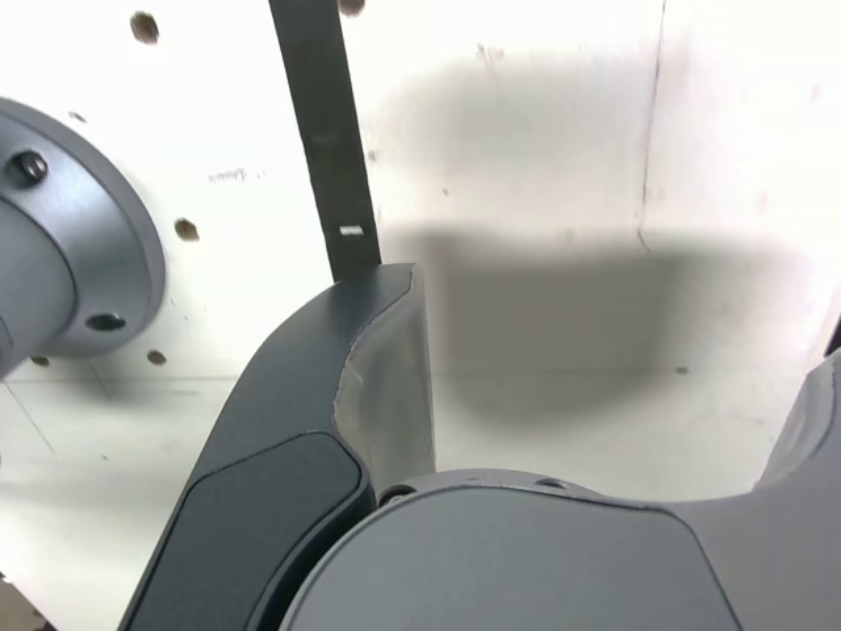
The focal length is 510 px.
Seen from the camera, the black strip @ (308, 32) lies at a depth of 151 mm.
